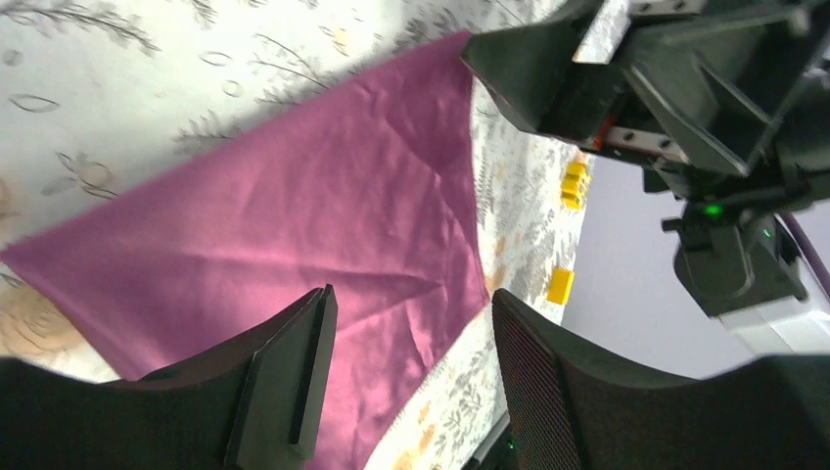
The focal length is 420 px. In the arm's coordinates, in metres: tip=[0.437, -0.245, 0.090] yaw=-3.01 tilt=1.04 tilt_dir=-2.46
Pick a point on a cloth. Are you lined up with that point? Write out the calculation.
Cloth: at (330, 201)
Where the gripper would land, going straight down: (275, 244)
Gap right in the picture ~ 0.035 m
Gap up in the picture ~ 0.012 m
Picture right, in the arm's axes = (cos(yaw), sin(yaw)) = (cos(-3.01), sin(-3.01)) = (-0.991, -0.131)
Picture up, in the arm's axes = (-sin(yaw), cos(yaw)) = (0.131, -0.991)
Move = gap right * picture right + gap up * picture up = 0.035 * (-0.991, -0.131) + 0.012 * (0.131, -0.991) = (-0.033, -0.016) m
New position = tip + move = (0.437, -0.245) + (-0.033, -0.016) = (0.404, -0.261) m
Length of the move = sqrt((-0.033)**2 + (-0.016)**2) = 0.037 m
Lined up (within 0.02 m)? 0.037 >= 0.02, so no
